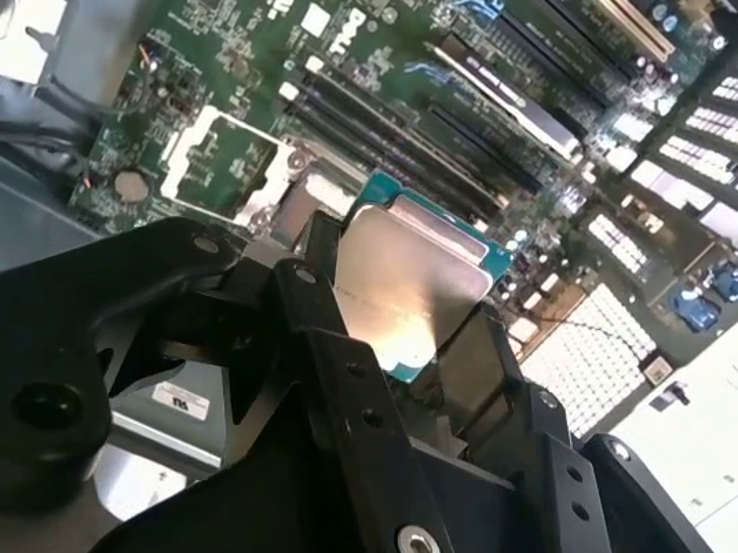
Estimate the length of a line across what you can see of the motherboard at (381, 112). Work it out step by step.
Physical size ≈ 33.4 cm
Opposite edges: (123, 112), (668, 112)
Apparent size = 668 - 123 = 545 px
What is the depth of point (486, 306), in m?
0.150
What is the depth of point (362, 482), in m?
0.067
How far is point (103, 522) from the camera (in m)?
0.061
